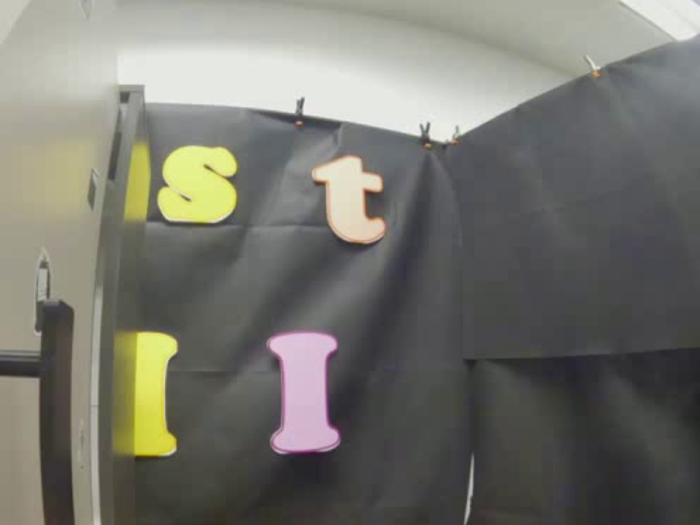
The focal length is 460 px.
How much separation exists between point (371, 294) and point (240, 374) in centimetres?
38.4

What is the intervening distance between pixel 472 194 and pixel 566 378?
591mm

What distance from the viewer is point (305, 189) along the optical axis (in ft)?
3.784

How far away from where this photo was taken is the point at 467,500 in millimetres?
1032

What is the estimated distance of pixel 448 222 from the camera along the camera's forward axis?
124.2 centimetres

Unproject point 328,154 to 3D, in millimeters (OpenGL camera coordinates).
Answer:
(-45, 335, -1212)

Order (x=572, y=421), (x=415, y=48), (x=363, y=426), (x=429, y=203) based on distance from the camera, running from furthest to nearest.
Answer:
(x=415, y=48), (x=429, y=203), (x=363, y=426), (x=572, y=421)

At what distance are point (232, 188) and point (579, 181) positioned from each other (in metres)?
0.810

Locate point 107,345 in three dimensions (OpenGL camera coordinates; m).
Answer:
(-0.242, -0.087, -0.400)

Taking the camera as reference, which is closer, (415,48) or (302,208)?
(302,208)

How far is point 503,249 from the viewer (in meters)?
1.099

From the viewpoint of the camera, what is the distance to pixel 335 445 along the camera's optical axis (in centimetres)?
96.3

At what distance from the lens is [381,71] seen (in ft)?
4.640

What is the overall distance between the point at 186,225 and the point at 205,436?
0.564m

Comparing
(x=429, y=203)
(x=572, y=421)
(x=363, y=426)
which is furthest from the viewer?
(x=429, y=203)

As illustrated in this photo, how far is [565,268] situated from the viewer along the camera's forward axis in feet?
3.058

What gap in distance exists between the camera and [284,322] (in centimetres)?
102.8

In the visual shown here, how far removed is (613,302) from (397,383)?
0.557 metres

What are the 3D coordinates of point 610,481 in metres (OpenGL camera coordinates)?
(0.568, -0.434, -0.717)

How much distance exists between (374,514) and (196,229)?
2.953ft

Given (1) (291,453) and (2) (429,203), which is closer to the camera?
(1) (291,453)

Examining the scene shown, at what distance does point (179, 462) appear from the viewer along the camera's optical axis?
2.776 feet

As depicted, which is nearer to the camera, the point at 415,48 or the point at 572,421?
the point at 572,421
